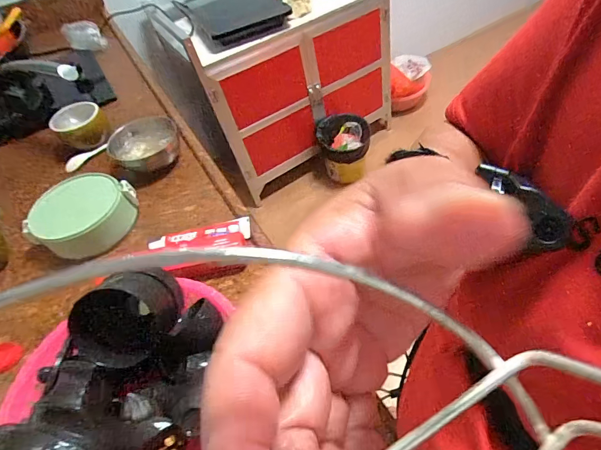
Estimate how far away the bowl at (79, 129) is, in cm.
76.5
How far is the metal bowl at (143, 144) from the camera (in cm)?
71.9
